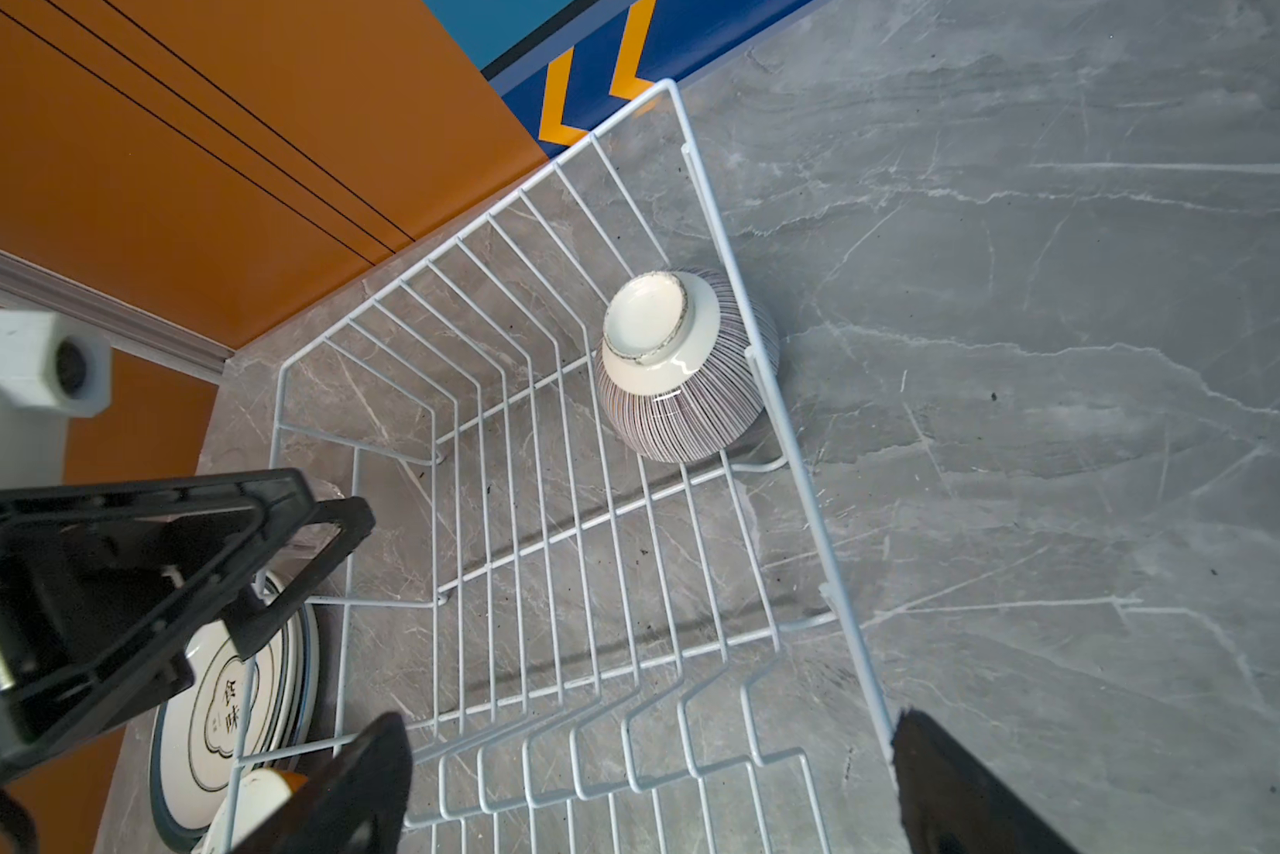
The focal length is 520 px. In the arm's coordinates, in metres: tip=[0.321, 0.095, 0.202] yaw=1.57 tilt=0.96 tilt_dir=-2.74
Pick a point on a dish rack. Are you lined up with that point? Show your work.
Dish rack: at (561, 598)
Spot straight below the gripper: (841, 693)
Offset right in the picture ~ -0.169 m
Offset up in the picture ~ 0.051 m
Picture right, in the arm's axes = (cos(yaw), sin(yaw)) = (cos(1.57), sin(1.57)) = (0.001, 1.000)
Picture up, in the arm's axes = (-sin(yaw), cos(yaw)) = (-1.000, 0.001)
Move = offset right * picture right + offset up * picture up = -0.169 * (0.001, 1.000) + 0.051 * (-1.000, 0.001) = (-0.051, -0.169) m
Goal = tip + move = (0.321, 0.095) + (-0.051, -0.169) = (0.270, -0.074) m
Distance to move = sqrt((-0.051)**2 + (-0.169)**2) = 0.177 m
Lined up (within 0.02 m)? 0.177 >= 0.02, so no
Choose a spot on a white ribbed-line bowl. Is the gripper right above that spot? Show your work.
White ribbed-line bowl: at (680, 424)
Spot straight below the gripper: (841, 693)
Offset right in the picture ~ -0.054 m
Offset up in the picture ~ 0.122 m
Picture right, in the arm's axes = (cos(yaw), sin(yaw)) = (cos(1.57), sin(1.57)) = (0.001, 1.000)
Picture up, in the arm's axes = (-sin(yaw), cos(yaw)) = (-1.000, 0.001)
Move = offset right * picture right + offset up * picture up = -0.054 * (0.001, 1.000) + 0.122 * (-1.000, 0.001) = (-0.122, -0.054) m
Goal = tip + move = (0.321, 0.095) + (-0.122, -0.054) = (0.199, 0.041) m
Distance to move = sqrt((-0.122)**2 + (-0.054)**2) = 0.133 m
Lined up (within 0.02 m)? 0.133 >= 0.02, so no
